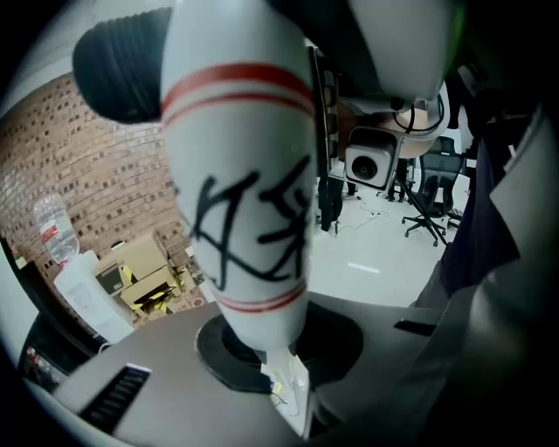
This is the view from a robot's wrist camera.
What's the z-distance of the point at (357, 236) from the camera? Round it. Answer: That's 154cm.
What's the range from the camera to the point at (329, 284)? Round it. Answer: The point at (329, 284) sits about 102cm away.
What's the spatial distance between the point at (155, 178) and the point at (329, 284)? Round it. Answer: roughly 176cm
